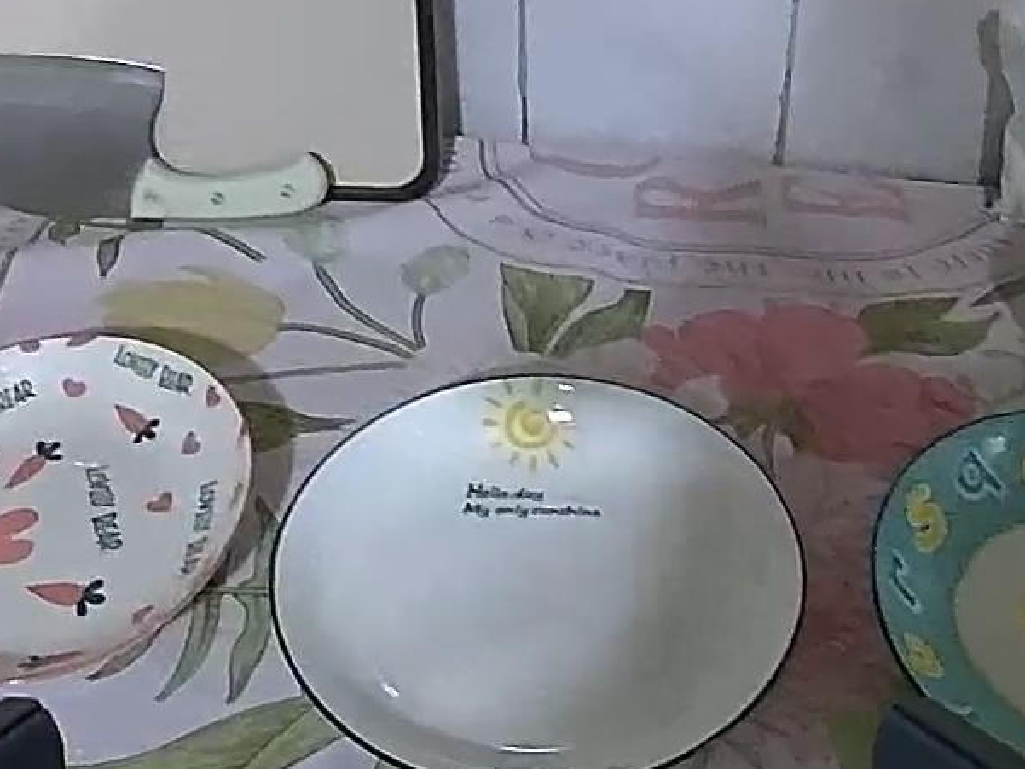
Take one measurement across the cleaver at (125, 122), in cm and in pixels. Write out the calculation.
True size ≈ 9.0 cm
Opposite edges: (125, 63), (125, 219)
Size in pixels = 219 - 63 = 156 px
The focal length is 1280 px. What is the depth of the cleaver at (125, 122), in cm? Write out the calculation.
Distance from the camera = focal length × true size / size in pixels = 1280 × 9.0 / 156 = 73.8 cm
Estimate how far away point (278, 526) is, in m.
0.55
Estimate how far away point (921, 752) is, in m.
0.13
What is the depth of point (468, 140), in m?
0.75
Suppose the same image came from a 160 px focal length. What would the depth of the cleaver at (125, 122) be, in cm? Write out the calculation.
Distance from the camera = focal length × true size / size in pixels = 160 × 9.0 / 156 = 9.2 cm
